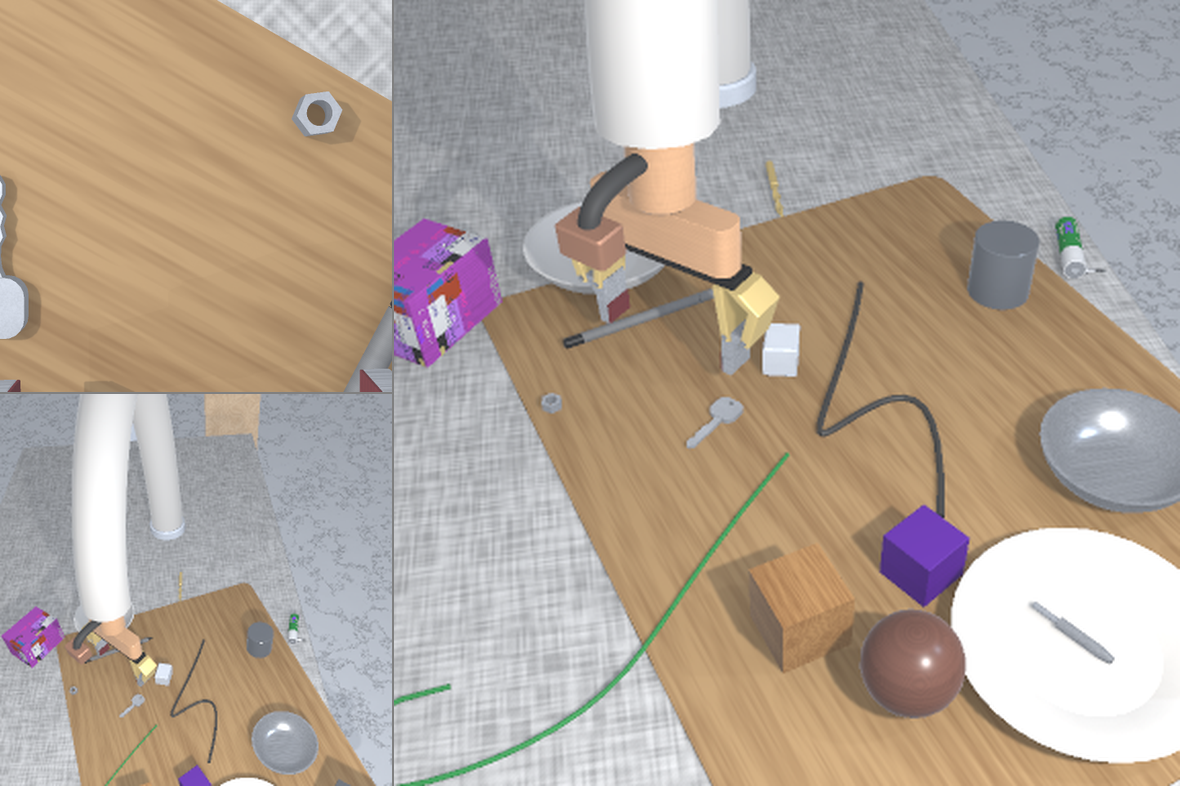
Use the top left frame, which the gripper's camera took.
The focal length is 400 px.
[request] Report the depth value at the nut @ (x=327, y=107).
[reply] roughly 13.0 centimetres
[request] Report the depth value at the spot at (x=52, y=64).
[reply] roughly 13.1 centimetres
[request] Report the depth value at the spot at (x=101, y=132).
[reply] roughly 13.3 centimetres
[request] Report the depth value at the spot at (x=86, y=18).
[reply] roughly 13.1 centimetres
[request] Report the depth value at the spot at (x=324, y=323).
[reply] roughly 13.7 centimetres
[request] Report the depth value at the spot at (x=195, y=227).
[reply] roughly 13.5 centimetres
